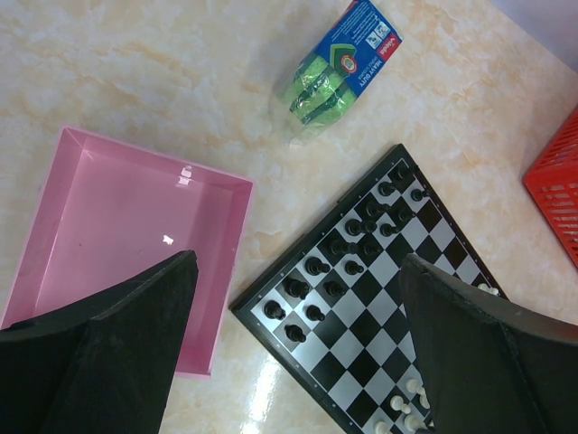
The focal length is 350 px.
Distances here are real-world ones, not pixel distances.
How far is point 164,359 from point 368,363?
0.332 m

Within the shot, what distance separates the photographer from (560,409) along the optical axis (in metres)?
0.060

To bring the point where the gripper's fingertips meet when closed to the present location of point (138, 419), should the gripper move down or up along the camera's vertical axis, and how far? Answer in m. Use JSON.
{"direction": "down", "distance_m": 0.038}

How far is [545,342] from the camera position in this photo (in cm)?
6.1

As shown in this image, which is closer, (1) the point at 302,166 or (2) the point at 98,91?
(2) the point at 98,91

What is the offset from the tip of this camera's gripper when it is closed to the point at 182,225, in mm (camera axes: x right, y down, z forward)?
(-108, -11, 192)

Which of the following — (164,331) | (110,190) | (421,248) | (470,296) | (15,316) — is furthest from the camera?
(421,248)

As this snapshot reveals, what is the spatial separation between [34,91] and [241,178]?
198 mm

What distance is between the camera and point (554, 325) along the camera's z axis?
7.6 centimetres

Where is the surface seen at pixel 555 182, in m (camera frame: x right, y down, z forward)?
(0.364, -0.049, 0.484)

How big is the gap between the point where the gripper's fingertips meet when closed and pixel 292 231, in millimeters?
240

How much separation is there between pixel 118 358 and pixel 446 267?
43.4 cm

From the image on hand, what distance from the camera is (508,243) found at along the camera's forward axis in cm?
51.7

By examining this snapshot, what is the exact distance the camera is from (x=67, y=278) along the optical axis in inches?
11.93

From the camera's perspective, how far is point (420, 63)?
0.470m

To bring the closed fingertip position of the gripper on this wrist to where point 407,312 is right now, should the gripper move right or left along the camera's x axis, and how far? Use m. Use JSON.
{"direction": "right", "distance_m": 0.044}

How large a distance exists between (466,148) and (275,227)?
0.306 meters

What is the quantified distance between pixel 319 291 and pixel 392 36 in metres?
0.276

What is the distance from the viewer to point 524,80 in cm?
54.8

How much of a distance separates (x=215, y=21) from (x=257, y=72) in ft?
0.219

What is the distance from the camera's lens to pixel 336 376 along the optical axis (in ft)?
1.256

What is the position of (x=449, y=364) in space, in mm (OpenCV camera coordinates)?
(44, 42, 99)

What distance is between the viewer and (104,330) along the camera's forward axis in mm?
81

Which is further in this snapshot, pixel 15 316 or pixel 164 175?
pixel 164 175

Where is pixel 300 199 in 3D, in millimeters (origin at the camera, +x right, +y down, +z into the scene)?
(7, -20, 395)

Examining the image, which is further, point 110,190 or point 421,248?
point 421,248

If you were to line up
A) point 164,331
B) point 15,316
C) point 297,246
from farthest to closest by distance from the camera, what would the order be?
point 297,246
point 15,316
point 164,331
